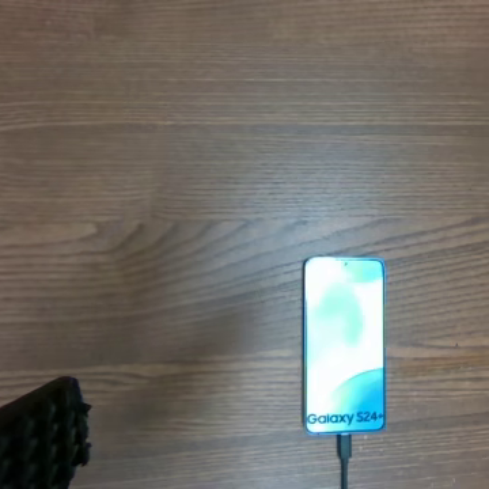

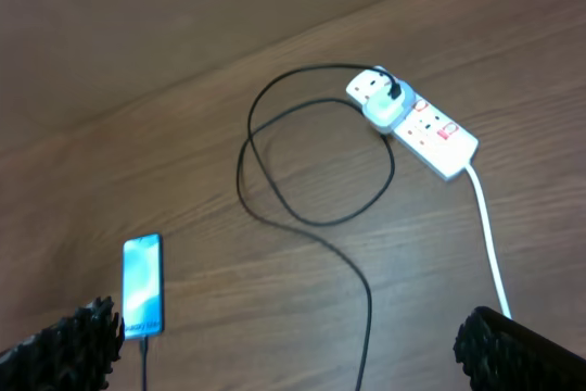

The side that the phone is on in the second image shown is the left.
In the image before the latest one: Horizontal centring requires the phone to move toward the left.
